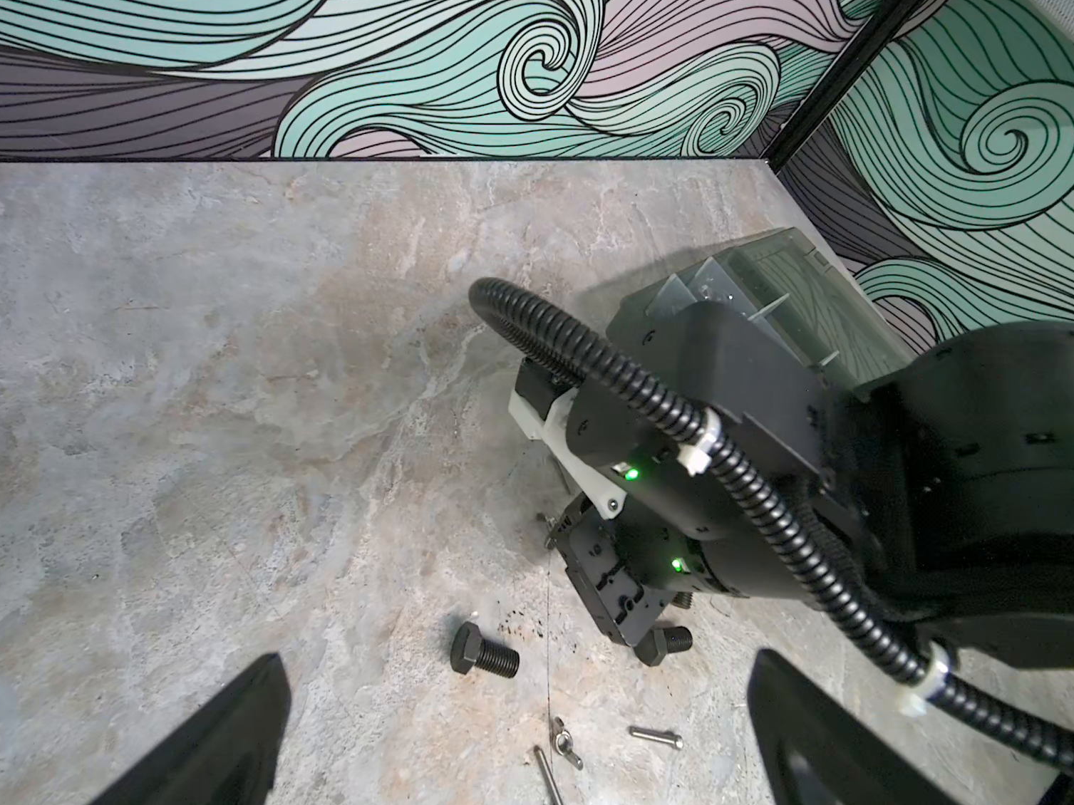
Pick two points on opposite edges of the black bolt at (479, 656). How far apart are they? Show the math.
True size ≈ 4.3 cm
Opposite edges: (453, 640), (511, 677)
Apparent size = √((511 - 453)² + (677 - 640)²) = 69 px
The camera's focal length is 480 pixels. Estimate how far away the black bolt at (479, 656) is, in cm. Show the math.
Depth = focal length · true size / apparent size = 480 · 4.3 / 69 = 29.9 cm
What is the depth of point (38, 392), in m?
0.293
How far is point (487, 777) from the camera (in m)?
0.279
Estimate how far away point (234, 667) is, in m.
0.264
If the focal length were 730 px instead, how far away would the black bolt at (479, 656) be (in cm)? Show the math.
Depth = focal length · true size / apparent size = 730 · 4.3 / 69 = 45.5 cm
